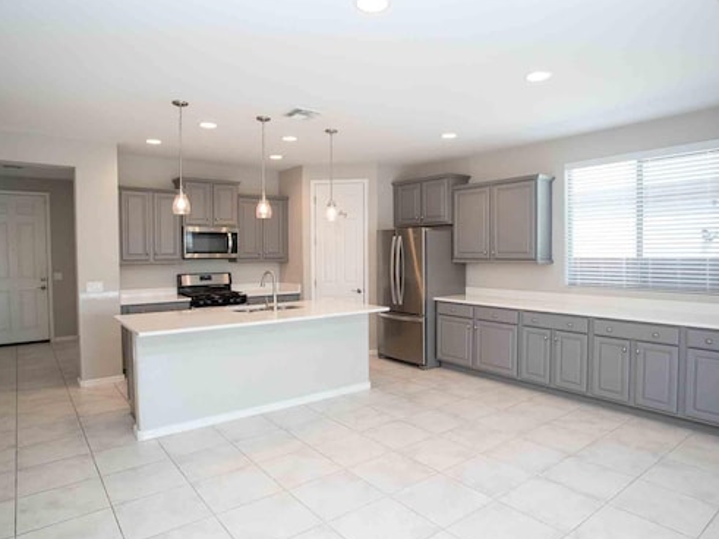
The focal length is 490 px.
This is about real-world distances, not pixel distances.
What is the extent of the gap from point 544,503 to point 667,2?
267cm

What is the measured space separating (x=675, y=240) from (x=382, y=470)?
3.32 m

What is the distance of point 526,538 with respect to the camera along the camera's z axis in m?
2.42

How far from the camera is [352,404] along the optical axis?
4.52 meters

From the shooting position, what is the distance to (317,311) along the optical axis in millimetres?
4494

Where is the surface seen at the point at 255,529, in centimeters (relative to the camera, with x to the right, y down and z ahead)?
(-54, 135, 253)

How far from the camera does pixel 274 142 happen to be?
5.33m

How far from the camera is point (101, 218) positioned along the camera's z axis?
17.3ft

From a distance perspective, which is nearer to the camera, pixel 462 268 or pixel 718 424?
pixel 718 424

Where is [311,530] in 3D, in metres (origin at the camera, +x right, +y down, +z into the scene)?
(-0.25, 1.35, 2.51)

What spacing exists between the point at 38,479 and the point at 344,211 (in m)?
4.49

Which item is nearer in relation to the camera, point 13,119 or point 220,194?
point 13,119

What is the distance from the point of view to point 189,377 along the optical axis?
3985 mm

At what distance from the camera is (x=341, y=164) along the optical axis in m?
6.63

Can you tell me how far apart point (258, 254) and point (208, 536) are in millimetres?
4593

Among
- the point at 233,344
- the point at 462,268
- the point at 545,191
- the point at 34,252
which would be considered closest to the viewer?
the point at 233,344

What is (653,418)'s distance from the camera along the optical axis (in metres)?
4.07

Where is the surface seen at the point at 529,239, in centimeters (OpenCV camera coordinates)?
(180, -32, 514)

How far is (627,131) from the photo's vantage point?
4628 millimetres

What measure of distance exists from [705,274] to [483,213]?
2.21 metres

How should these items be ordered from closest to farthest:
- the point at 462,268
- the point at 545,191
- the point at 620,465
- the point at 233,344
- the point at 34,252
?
1. the point at 620,465
2. the point at 233,344
3. the point at 545,191
4. the point at 462,268
5. the point at 34,252

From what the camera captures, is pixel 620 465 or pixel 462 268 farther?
pixel 462 268

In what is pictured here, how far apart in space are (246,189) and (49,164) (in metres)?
2.44
